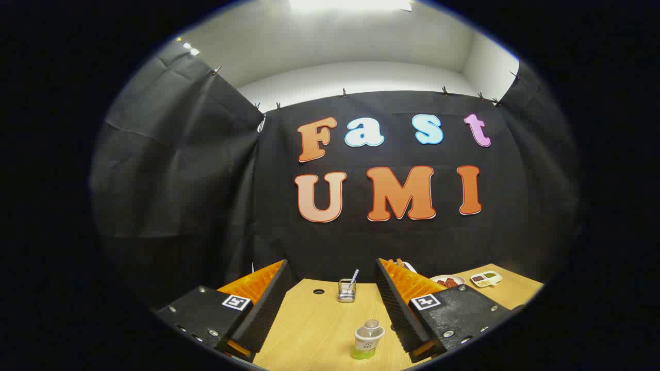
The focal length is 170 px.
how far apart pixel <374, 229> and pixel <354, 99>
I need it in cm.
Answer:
100.8
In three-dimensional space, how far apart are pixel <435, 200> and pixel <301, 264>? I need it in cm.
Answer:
83.4
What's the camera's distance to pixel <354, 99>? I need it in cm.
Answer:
104.1
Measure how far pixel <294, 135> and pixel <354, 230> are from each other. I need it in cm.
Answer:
79.5
